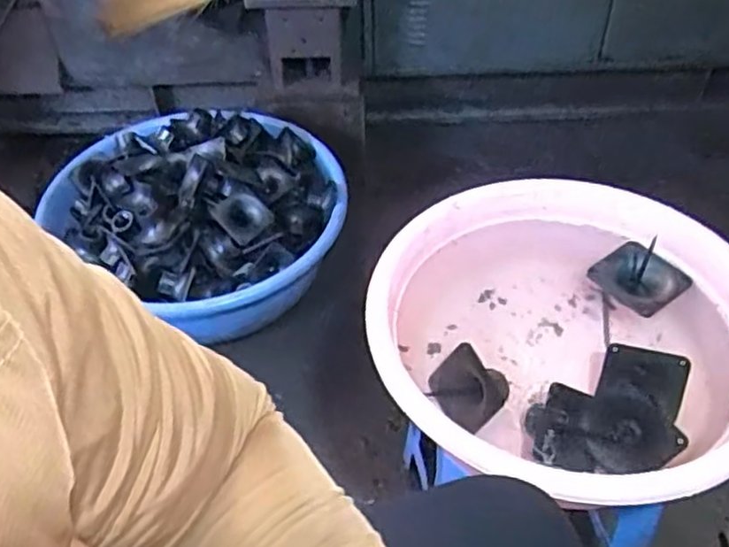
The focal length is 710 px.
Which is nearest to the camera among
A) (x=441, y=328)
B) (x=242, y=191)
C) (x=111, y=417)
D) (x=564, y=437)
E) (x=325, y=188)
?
(x=111, y=417)

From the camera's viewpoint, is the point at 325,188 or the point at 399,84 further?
the point at 399,84

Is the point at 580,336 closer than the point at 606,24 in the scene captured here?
Yes

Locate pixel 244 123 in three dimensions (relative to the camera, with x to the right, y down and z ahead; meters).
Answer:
(-0.268, -0.335, 1.571)

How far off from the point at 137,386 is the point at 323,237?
1.187 metres

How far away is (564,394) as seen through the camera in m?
0.765

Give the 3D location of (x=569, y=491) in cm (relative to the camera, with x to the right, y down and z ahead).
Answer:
(18.0, 19.2, 62.5)

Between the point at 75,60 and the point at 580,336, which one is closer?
the point at 580,336

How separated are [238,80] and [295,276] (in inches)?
25.83

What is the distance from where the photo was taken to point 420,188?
1696mm

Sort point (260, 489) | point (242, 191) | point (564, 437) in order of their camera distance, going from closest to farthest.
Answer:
point (260, 489) → point (564, 437) → point (242, 191)

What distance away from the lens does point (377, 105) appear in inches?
79.13

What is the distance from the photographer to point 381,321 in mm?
752

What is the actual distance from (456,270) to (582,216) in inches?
7.00

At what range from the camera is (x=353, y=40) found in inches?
62.23

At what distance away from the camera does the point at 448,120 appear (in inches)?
79.38

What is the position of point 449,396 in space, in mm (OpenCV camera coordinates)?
(94, 137, 782)

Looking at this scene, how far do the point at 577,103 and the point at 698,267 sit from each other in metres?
1.235

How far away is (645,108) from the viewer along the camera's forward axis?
191.5 centimetres

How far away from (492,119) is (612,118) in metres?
0.326

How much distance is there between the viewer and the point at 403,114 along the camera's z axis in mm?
2005

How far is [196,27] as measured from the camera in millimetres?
1713

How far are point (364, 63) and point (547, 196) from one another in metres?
0.898
